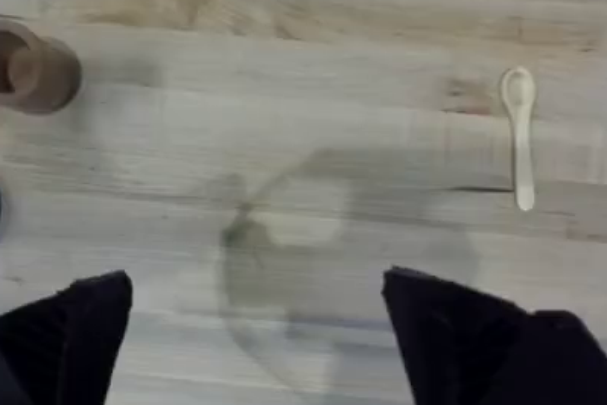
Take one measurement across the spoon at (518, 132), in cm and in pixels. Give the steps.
True size ≈ 10.9 cm
Opposite edges: (518, 67), (518, 206)
Apparent size = 206 - 67 = 139 px
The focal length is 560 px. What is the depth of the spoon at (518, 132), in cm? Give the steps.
Distance = focal length · true size / apparent size = 560 · 10.9 / 139 = 43.9 cm
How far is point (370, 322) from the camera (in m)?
0.46
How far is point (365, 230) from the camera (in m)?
0.45
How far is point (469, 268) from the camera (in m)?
0.45
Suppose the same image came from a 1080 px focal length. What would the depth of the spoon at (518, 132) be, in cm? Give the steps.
Distance = focal length · true size / apparent size = 1080 · 10.9 / 139 = 84.7 cm
